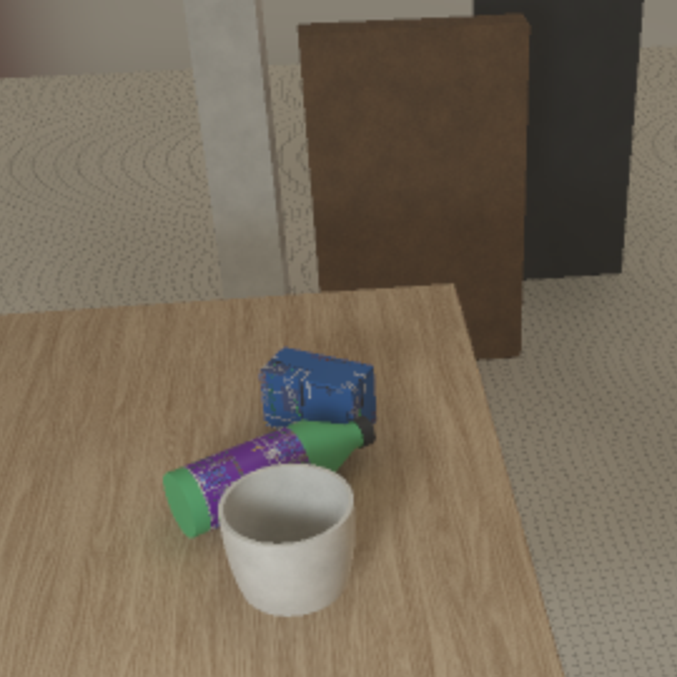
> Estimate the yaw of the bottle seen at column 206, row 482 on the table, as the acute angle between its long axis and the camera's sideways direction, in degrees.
31°
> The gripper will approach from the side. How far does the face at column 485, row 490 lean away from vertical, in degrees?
90°
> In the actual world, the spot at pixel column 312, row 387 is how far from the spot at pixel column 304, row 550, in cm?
26.6 centimeters
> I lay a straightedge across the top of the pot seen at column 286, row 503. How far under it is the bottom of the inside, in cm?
7.8 centimeters
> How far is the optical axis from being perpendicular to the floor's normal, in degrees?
30°
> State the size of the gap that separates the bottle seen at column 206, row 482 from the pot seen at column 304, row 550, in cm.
3.0 centimeters
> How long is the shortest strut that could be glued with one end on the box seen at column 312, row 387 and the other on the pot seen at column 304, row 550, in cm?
14.5 centimeters
